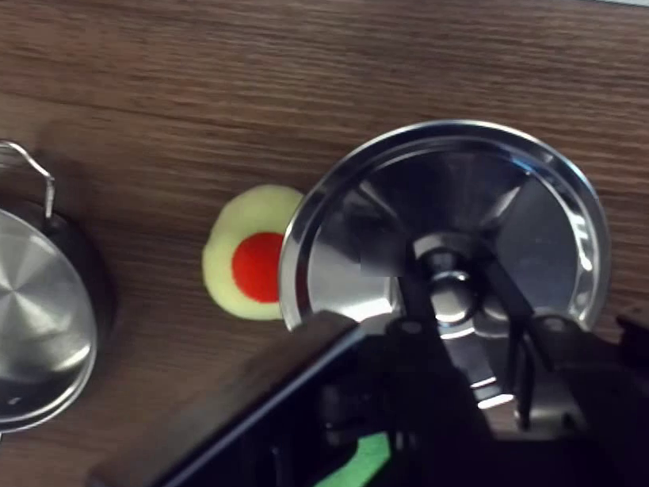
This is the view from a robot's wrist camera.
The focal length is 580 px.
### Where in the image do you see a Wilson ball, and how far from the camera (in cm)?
This photo doesn't show any Wilson ball.

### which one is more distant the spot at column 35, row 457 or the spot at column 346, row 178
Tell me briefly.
The spot at column 35, row 457 is deeper.

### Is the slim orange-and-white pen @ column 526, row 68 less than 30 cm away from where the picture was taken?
This photo doesn't show any slim orange-and-white pen.

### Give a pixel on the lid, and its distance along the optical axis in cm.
column 446, row 192, 17.1 cm

